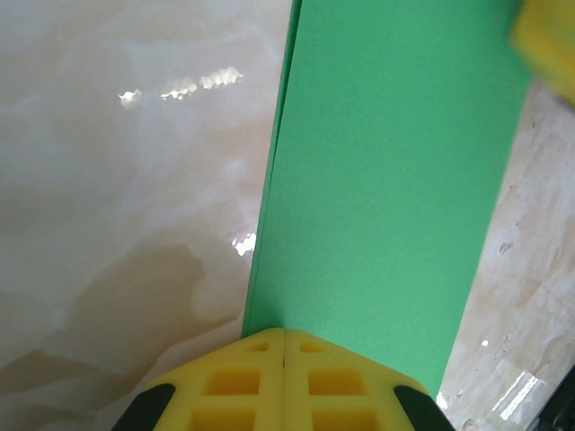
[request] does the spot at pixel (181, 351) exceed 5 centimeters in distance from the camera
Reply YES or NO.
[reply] YES
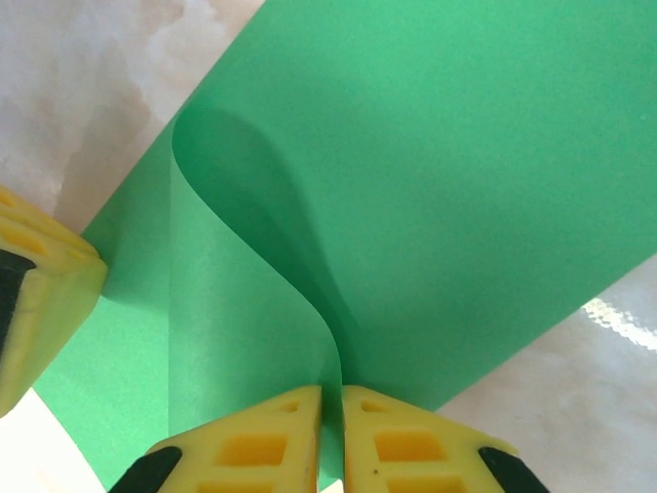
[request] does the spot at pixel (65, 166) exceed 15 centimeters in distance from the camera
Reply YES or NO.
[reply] NO
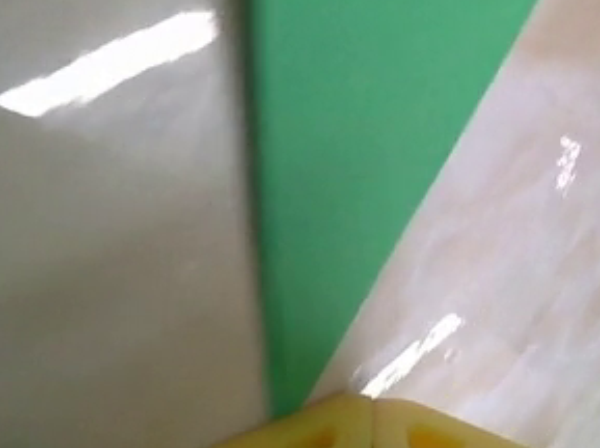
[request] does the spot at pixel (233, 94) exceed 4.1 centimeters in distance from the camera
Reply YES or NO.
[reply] YES
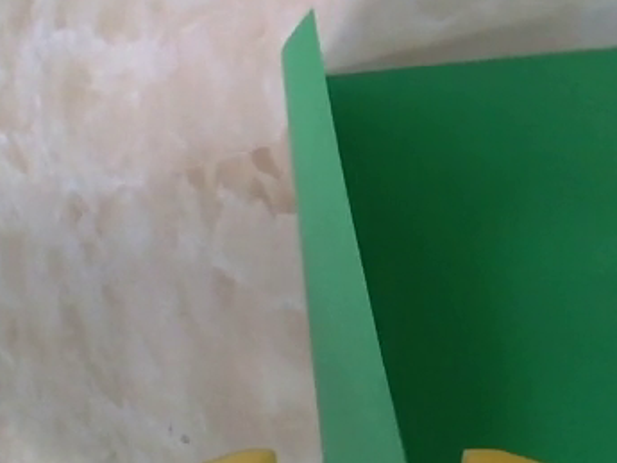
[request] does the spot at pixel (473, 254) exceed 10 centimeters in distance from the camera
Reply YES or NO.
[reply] YES
